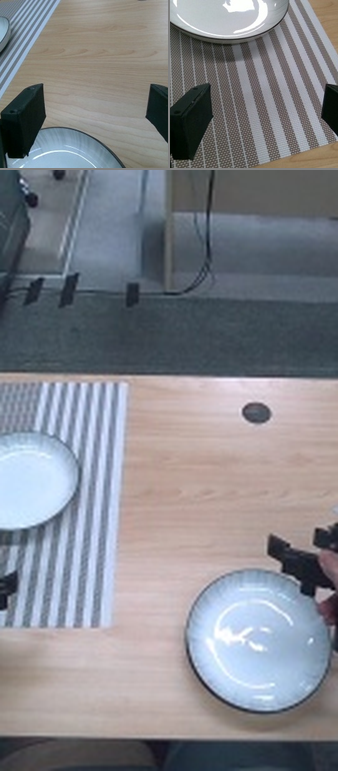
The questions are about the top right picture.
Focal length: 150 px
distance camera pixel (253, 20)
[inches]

8.8 inches

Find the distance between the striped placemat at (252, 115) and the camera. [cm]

16.6 centimeters

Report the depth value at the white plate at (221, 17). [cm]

21.6 centimeters

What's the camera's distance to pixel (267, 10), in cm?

23.2 centimeters

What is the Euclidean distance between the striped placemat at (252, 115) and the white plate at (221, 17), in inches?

5.7 inches

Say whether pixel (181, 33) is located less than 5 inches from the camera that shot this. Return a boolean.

false

